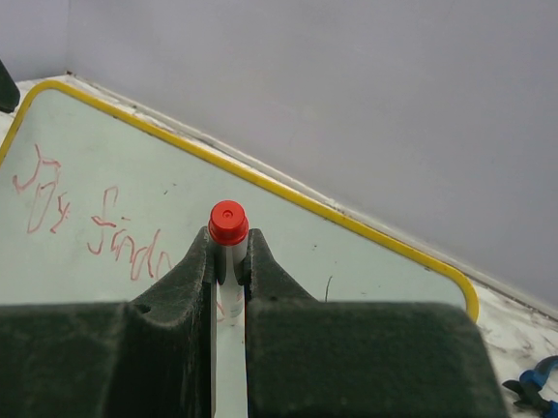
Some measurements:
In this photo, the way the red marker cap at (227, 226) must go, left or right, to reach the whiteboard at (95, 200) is left.
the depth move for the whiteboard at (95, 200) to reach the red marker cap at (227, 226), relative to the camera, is closer
